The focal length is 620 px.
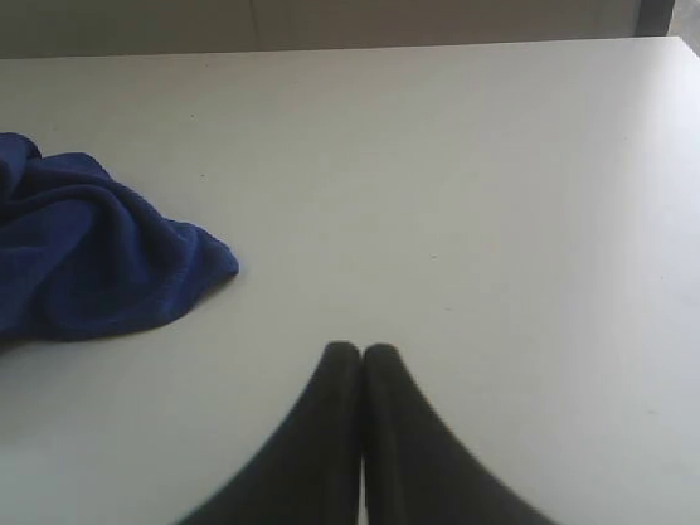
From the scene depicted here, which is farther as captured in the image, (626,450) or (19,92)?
(19,92)

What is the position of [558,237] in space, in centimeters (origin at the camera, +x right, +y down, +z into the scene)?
(13.4, -1.6, 39.8)

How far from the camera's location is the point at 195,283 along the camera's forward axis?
0.371 meters

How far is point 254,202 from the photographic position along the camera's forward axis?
0.454 meters

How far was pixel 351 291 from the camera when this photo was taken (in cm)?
36.9

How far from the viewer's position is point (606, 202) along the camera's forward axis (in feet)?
1.396

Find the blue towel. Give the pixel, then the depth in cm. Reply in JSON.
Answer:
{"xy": [63, 241], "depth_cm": 34.1}

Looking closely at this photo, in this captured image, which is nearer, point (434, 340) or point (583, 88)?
point (434, 340)

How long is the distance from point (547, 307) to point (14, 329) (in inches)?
11.74

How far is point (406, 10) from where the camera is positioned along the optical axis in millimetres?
869

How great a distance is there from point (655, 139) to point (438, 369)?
29.8 cm

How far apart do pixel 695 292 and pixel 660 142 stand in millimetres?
178

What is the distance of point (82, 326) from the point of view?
350 millimetres

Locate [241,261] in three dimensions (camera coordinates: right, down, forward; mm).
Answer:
(-70, -1, 399)

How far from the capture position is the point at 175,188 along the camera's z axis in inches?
18.71

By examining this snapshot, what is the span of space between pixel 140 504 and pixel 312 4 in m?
0.752

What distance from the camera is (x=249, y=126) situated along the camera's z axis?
552mm

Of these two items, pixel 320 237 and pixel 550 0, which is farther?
pixel 550 0
